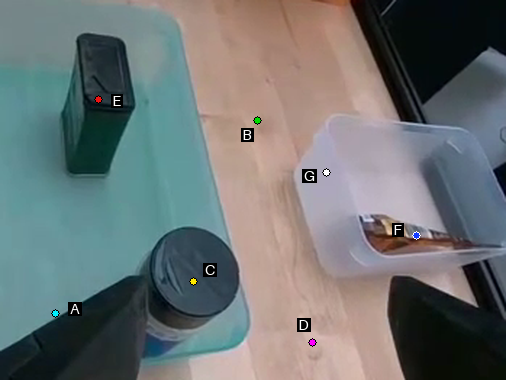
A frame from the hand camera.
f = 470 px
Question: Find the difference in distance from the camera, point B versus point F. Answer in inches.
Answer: 2.5

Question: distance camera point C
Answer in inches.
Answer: 8.2

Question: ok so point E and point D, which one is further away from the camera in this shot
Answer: point D

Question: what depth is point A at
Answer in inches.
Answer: 11.1

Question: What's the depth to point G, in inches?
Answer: 15.1

